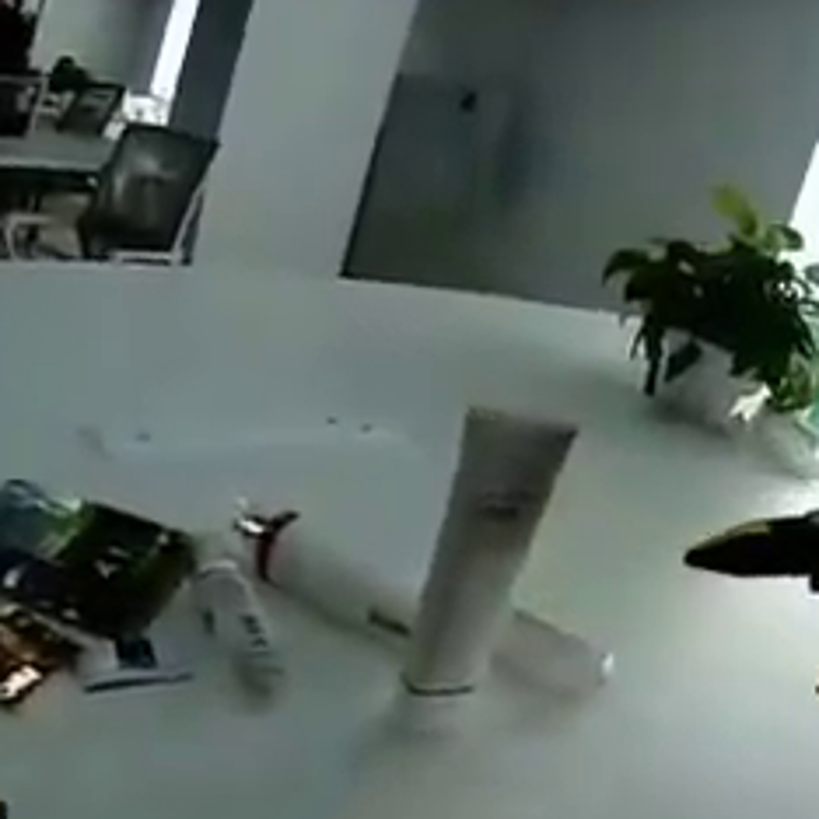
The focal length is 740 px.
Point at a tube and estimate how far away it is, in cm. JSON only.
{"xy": [512, 453], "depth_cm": 32.0}
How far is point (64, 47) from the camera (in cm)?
449.9
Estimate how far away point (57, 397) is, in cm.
60.6
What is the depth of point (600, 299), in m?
3.001
